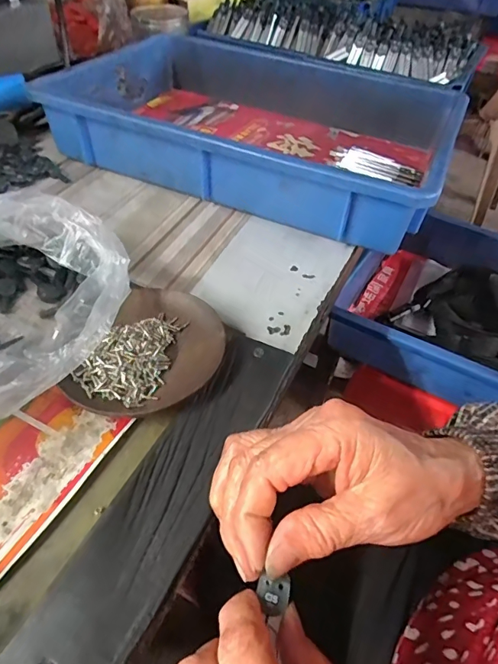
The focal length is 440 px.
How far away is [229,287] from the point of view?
38.6 cm

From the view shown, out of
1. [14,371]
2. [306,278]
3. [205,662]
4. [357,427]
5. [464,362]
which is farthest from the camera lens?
[464,362]

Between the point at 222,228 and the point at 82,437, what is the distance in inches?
10.07

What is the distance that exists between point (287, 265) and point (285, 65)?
35.6 centimetres

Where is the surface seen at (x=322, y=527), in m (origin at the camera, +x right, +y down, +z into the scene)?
(0.032, 0.084, 0.189)

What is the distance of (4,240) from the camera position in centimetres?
34.8

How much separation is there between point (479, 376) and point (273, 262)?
247mm

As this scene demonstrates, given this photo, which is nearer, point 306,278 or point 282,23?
point 306,278

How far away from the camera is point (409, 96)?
0.560 m

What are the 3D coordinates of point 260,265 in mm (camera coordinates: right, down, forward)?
(11, -63, 414)

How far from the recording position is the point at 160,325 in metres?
0.325

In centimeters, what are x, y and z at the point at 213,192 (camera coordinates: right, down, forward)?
(-3.7, -14.7, 46.3)

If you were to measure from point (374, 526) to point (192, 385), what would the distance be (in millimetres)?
141

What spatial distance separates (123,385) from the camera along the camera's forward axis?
285mm

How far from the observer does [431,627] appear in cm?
29.3

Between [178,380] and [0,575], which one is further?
[178,380]

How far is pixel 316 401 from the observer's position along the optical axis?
1081mm

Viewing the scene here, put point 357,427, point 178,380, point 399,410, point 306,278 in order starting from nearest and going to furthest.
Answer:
point 357,427, point 178,380, point 306,278, point 399,410

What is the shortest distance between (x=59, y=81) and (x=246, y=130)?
23.9 centimetres

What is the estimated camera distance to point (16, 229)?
349mm

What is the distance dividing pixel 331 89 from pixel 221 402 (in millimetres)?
508

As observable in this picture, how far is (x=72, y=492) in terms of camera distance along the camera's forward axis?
9.73 inches
